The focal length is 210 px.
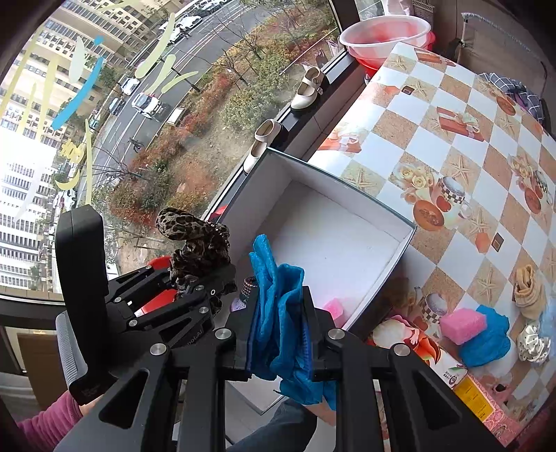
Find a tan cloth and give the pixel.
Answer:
[528, 289]

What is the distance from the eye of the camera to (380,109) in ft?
0.985

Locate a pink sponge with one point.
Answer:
(462,325)

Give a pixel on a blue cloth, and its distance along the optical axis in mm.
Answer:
(278,296), 107 mm

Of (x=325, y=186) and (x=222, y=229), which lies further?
(x=325, y=186)

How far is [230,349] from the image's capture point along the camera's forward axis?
0.237 feet

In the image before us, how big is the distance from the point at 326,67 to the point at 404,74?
0.714 metres

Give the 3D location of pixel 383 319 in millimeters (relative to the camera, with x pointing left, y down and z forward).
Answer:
(-116, 92, 209)

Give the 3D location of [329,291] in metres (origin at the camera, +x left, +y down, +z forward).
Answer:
(-0.070, 0.076, 0.292)

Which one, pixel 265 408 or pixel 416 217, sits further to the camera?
pixel 416 217

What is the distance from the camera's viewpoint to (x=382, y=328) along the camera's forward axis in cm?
20.5

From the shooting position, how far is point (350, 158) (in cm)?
31.4

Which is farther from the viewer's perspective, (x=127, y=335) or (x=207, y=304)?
(x=207, y=304)

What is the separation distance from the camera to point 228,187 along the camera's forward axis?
2.837ft

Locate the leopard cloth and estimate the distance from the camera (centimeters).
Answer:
(195, 236), 17.2 centimeters

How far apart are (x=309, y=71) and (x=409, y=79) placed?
59.1 cm

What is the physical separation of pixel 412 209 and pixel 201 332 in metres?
0.299

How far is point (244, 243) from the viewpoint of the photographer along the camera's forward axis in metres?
0.346

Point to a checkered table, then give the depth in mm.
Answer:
(452,146), 243 mm

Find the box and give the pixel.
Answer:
(348,195)

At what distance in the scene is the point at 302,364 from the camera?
0.089 m

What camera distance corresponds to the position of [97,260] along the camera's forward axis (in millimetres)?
72

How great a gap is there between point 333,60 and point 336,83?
0.631 feet
